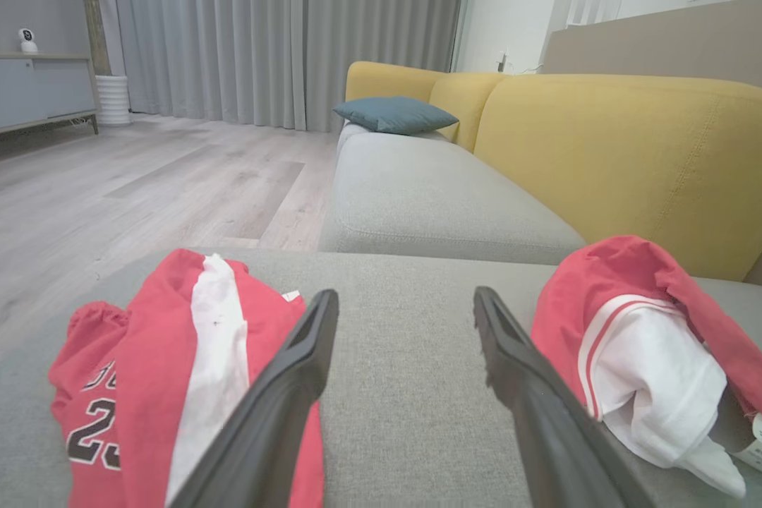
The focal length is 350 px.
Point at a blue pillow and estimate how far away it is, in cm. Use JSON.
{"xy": [393, 114], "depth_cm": 160.0}
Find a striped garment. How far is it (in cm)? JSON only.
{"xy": [157, 353], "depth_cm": 19.6}
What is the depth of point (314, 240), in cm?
129.5
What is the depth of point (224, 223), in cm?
132.4
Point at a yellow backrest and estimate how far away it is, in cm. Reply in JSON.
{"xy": [643, 155], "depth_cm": 65.2}
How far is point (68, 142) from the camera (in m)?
2.055
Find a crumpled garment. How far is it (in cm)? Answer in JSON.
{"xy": [643, 353], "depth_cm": 22.4}
